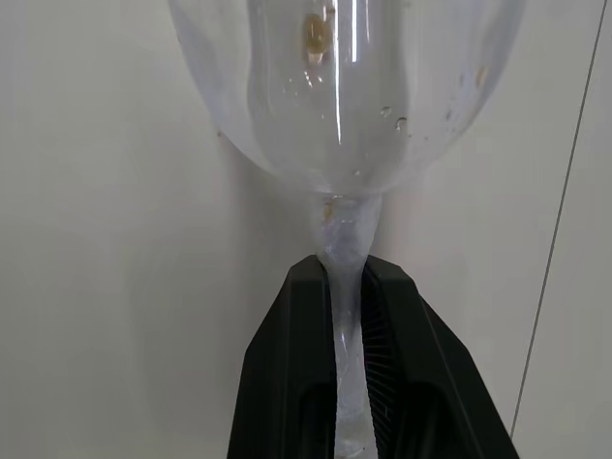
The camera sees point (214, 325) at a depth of 12.7 cm.
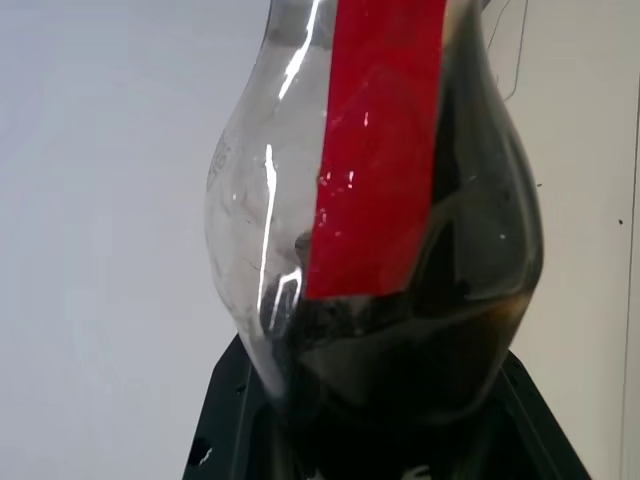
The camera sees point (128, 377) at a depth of 51.3 cm.
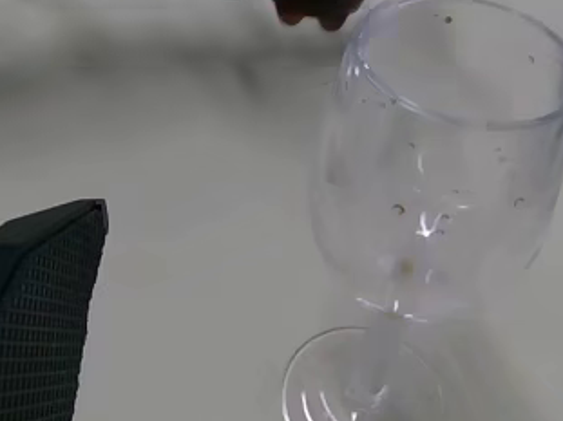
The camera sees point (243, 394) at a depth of 29.4 cm.
